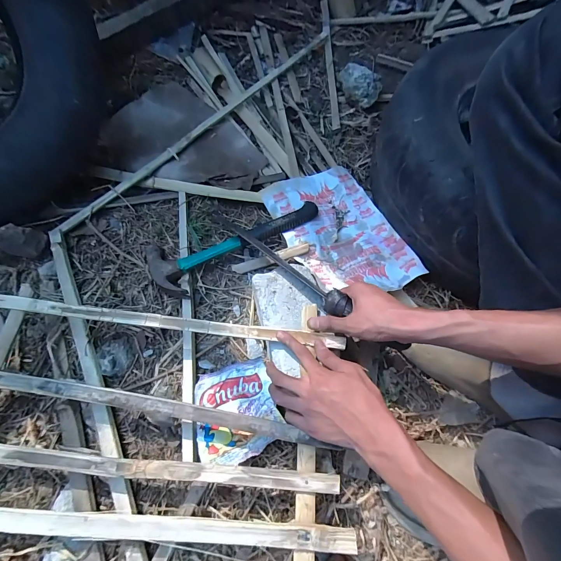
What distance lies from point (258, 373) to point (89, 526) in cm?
25.2

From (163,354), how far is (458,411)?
457 mm

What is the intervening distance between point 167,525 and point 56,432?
0.695ft

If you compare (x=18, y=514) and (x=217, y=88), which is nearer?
(x=18, y=514)

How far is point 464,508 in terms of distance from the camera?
0.262m

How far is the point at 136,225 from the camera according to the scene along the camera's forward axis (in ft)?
1.936

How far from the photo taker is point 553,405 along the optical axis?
0.357 m

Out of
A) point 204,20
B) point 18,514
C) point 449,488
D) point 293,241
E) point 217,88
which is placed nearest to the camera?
point 449,488

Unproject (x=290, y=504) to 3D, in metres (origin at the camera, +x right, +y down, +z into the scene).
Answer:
(0.013, 0.286, 0.381)

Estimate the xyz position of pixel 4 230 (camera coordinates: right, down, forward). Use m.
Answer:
(-0.463, -0.084, 0.502)

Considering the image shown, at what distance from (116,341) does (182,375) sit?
4.61 inches

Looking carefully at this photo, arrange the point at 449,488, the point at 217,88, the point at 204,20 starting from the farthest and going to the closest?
1. the point at 204,20
2. the point at 217,88
3. the point at 449,488

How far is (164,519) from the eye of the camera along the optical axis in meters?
0.333

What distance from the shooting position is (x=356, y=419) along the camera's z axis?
0.329 metres

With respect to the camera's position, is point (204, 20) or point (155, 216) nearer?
point (155, 216)

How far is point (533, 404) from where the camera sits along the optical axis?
0.374 metres

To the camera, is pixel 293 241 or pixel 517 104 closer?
pixel 517 104

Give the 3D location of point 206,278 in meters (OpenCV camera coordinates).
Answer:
(-0.136, -0.004, 0.551)

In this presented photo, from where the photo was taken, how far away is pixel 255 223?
621 millimetres

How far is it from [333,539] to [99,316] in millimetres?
405

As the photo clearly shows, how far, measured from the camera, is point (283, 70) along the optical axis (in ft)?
2.590

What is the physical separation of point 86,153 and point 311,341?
617 millimetres

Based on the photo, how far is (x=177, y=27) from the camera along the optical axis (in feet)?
2.671
